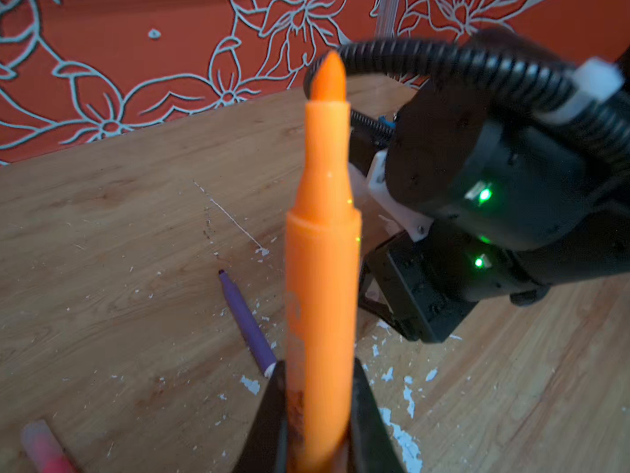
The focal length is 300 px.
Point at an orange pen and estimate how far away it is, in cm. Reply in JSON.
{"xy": [323, 217], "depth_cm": 5.9}
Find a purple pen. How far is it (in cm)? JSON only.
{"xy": [255, 340], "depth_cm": 28.1}
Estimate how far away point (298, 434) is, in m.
0.069
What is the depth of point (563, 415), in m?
0.257
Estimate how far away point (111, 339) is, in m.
0.285
